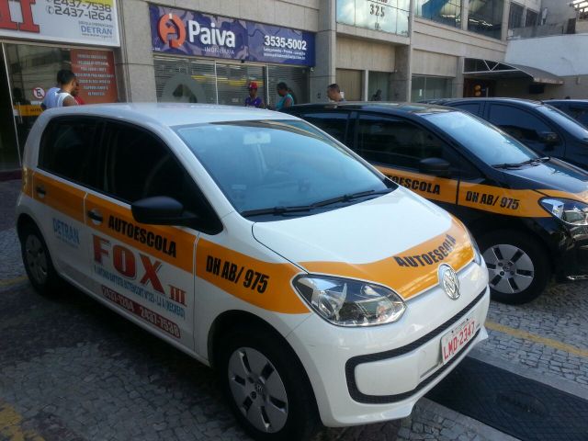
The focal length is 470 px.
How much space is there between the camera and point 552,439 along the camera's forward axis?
2.47m

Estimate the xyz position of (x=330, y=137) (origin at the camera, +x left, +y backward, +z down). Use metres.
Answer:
(-0.29, -3.73, -0.66)

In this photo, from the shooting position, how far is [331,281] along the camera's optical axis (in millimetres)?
2111

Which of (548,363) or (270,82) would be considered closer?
(548,363)

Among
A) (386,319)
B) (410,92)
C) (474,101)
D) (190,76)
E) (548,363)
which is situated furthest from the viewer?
(410,92)

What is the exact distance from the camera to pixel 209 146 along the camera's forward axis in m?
2.81

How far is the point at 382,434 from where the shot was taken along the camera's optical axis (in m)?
2.52

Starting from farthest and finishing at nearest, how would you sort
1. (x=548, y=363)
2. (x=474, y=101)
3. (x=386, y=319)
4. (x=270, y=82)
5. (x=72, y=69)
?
(x=270, y=82)
(x=72, y=69)
(x=474, y=101)
(x=548, y=363)
(x=386, y=319)

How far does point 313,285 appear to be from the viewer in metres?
2.09

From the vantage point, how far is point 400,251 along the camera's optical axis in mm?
2400

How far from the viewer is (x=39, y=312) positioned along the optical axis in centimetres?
386

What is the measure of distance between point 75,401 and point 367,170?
2.43m

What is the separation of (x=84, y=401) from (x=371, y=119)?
12.2 ft

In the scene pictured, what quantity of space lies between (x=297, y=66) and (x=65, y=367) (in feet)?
44.7

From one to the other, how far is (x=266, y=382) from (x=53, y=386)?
1531 millimetres

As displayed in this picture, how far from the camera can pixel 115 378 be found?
2982 millimetres

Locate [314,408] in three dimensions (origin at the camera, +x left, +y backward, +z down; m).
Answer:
(-0.09, -2.13, 0.86)

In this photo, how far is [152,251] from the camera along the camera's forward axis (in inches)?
107

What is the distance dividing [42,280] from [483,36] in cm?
2909

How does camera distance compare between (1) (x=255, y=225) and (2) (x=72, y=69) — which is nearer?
(1) (x=255, y=225)

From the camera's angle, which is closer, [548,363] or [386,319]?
[386,319]

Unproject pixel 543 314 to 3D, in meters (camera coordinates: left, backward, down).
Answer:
(-2.11, -3.96, 0.80)

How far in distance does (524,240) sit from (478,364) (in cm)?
134
